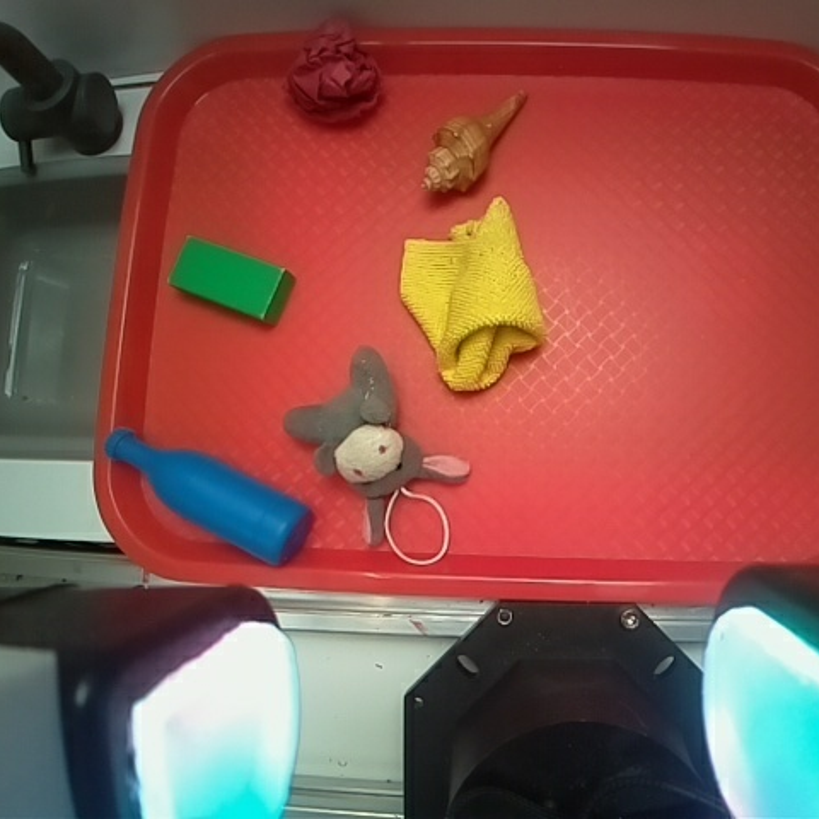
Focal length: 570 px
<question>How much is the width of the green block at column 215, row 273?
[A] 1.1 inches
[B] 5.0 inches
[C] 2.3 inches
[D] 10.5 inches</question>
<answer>[A]</answer>
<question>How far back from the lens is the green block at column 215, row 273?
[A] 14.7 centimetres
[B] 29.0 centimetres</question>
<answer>[B]</answer>
